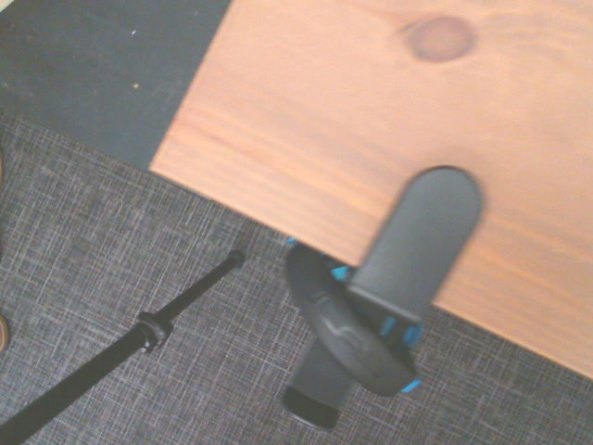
Seen from the camera, which is farther off, the point at (123, 311) or the desk at (390, 112)?
The point at (123, 311).
What distance is the hook at (415, 243) from the camera at?
244 mm.
How much depth separates the point at (463, 56) from the point at (148, 85)?
307 mm.
Can you tell how far the point at (38, 188) is from the camera?
1046 mm.
Taking depth into account, what's the distance between the point at (463, 56) and the point at (38, 188)?
968 mm.
Estimate the distance that separates the desk at (390, 112) and the hook at (415, 243).
60 mm.
How far is the point at (67, 343) from me, looking through this camera?
1041 mm.
Is the point at (112, 24) less than 1100 mm away from where the picture was taken? Write 1 for yes and 0 for no.
1
